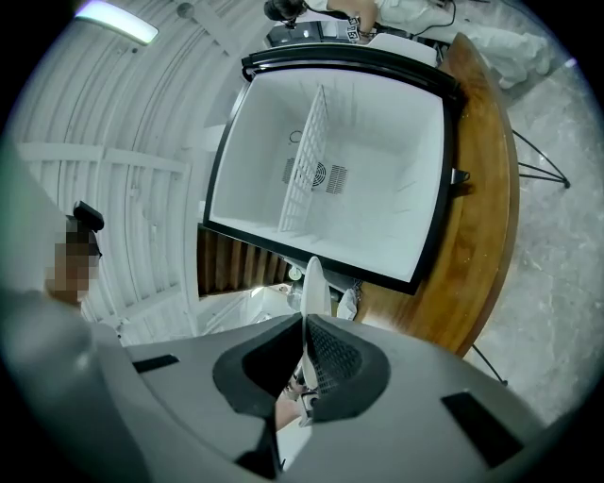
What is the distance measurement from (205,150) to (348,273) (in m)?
2.711

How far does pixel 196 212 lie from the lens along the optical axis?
207.7cm

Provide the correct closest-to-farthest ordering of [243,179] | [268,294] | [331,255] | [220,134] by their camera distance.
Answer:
[331,255] → [243,179] → [220,134] → [268,294]

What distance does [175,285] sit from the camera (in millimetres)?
2157

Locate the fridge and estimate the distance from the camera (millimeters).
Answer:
(331,179), 471 millimeters

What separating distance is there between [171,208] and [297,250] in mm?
2694

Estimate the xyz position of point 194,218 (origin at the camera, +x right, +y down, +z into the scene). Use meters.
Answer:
(-1.788, -0.456, 2.074)

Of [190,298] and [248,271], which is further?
[248,271]

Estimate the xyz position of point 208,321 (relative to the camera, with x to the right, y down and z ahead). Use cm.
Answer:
(-231.4, 191.9, 295.8)

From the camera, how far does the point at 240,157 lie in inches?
14.21

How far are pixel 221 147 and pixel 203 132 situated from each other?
225.0 centimetres

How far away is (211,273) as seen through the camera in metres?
2.837

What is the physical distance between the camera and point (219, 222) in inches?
13.69

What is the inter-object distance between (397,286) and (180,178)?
2793 millimetres

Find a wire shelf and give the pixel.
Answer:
(304, 165)

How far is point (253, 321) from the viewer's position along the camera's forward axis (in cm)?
486.5

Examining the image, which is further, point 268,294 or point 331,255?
point 268,294

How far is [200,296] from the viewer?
8.663 feet

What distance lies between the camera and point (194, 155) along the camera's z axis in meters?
1.673
